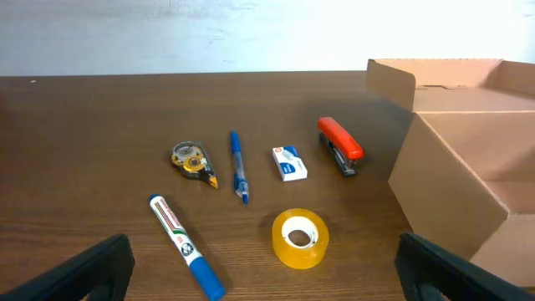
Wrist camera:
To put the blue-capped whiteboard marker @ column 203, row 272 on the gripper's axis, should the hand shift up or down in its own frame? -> You'd move down.
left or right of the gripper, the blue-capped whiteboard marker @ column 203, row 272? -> I'm going with left.
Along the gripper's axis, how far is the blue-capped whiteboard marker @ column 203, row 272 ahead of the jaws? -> The blue-capped whiteboard marker @ column 203, row 272: 3.7 inches.
